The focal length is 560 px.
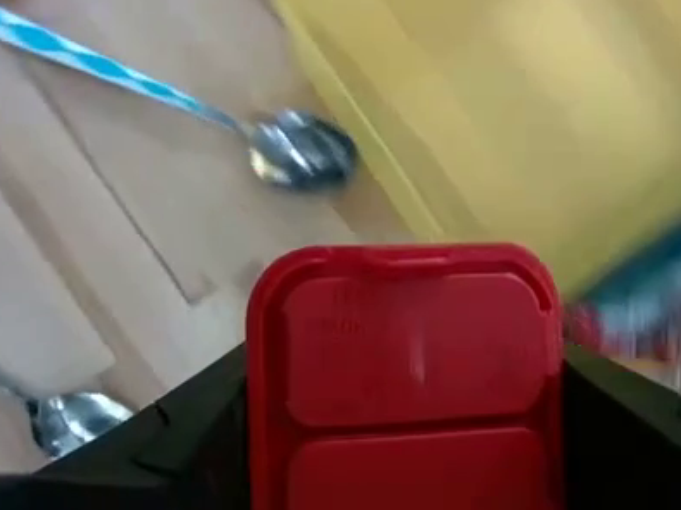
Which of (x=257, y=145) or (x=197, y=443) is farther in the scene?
(x=257, y=145)

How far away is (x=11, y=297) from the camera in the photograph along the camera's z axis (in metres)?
0.278

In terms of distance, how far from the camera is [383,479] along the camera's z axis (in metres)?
0.075

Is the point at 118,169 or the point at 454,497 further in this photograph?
the point at 118,169

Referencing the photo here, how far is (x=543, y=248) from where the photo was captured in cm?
29.4

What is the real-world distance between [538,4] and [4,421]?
0.351 meters

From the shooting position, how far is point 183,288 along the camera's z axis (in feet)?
0.927

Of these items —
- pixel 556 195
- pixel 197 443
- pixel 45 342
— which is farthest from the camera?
pixel 556 195

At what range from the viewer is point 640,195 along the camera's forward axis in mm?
299

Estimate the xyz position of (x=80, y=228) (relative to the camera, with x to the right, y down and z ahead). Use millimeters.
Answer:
(-129, -13, 283)

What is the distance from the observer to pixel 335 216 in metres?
0.290

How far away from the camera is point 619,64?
307 millimetres

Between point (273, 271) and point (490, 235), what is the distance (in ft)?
0.758

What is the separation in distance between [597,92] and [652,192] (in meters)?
0.062

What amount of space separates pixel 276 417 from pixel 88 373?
0.760ft

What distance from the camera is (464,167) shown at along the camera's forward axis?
297 millimetres

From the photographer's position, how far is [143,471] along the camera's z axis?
5.9cm

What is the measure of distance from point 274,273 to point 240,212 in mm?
213

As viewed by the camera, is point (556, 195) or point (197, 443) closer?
point (197, 443)

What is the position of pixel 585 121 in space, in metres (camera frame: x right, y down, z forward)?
(0.134, -0.073, 0.303)

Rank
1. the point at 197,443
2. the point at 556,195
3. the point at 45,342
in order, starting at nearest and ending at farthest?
the point at 197,443, the point at 45,342, the point at 556,195

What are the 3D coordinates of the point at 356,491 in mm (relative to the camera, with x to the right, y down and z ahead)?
(2, 32, 75)
